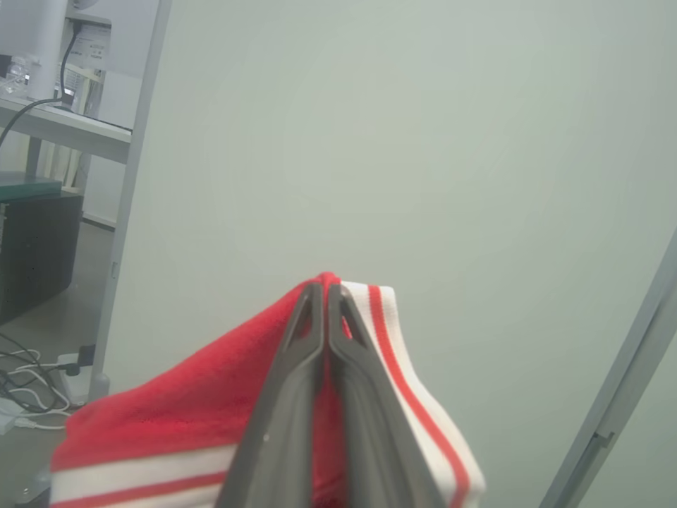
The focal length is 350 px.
What's the camera's distance to the point at [360, 250]? (Unit: mm) Reply in plain English. I'd say 600 mm.
How far back from the lens is the point at [221, 293]? (Unit: mm) Reply in plain English. 646 mm from the camera.
Tell me how far into the scene the point at [444, 299] sits, measured from the camera. (Unit: mm) Reply in plain English. Around 599 mm.
What's the depth of the point at [56, 313] in this frame? (Unit: mm) Reply in plain English. I'd say 1218 mm.
Estimate how far from the lens the point at [651, 305] is. (Unit: mm) Reply in plain English. I'd estimate 558 mm.
The point at [274, 127]: more than 400 mm from the lens or not? (Y/N) Y
Is distance camera to the point at [539, 55] smaller than 880 mm? (Y/N) Y
